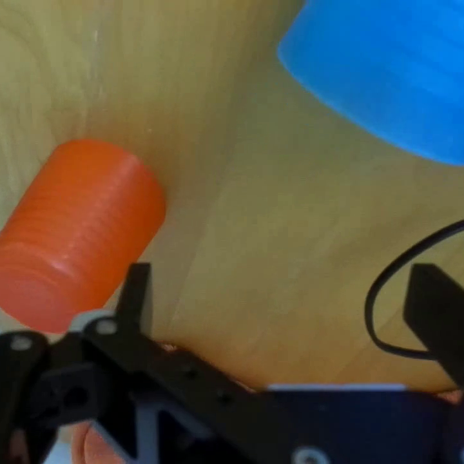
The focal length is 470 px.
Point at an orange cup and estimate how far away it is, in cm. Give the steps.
Location: (86, 220)
Edge pixels: (16, 319), (131, 154)
Apparent size = √((131 − 16)² + (319 − 154)²) = 201 px
Real size ≈ 10.3 cm
Depth = focal length × real size ÷ apparent size = 470 × 10.3 ÷ 201 = 24.1 cm
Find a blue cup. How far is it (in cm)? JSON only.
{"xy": [426, 66], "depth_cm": 12.5}
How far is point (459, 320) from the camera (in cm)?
13.0
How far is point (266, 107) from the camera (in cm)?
21.9
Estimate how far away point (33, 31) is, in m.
0.23
